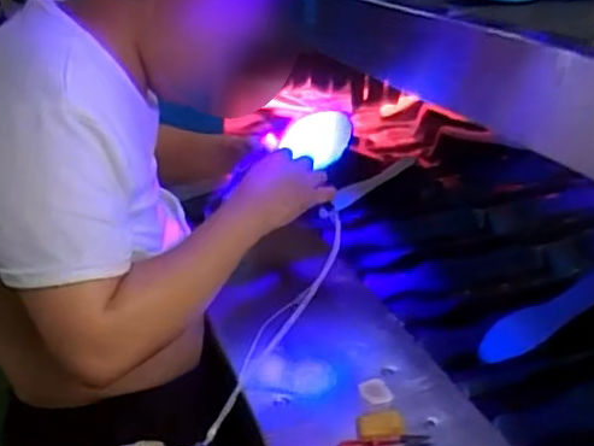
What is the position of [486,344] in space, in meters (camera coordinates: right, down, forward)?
(0.272, 0.174, 1.017)

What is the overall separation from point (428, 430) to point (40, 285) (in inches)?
17.30

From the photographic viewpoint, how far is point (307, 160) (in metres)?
0.988

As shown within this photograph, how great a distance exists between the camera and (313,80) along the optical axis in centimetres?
177.3

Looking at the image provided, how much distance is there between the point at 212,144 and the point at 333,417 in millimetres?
554

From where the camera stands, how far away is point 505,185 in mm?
1706

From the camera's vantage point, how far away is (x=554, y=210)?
4.902ft

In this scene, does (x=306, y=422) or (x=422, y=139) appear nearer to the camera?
(x=306, y=422)

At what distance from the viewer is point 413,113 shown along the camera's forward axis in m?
2.077

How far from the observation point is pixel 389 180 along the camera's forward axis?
1591mm

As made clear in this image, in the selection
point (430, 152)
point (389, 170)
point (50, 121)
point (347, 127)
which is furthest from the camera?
point (430, 152)

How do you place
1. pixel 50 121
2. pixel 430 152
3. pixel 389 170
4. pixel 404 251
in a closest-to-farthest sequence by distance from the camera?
pixel 50 121 → pixel 404 251 → pixel 389 170 → pixel 430 152

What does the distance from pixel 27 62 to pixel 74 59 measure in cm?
4.9

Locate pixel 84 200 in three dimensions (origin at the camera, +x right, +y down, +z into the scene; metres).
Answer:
(-0.219, -0.023, 0.775)

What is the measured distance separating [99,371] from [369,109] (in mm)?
1557

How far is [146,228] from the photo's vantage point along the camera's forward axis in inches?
36.31

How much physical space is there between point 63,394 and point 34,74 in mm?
420

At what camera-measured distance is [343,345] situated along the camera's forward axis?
3.168 feet

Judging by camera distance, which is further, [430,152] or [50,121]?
[430,152]

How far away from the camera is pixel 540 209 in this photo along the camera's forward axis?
4.937ft

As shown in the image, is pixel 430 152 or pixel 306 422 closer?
pixel 306 422

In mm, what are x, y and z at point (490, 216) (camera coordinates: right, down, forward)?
(404, -14, 1479)

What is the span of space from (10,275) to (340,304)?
1.516ft
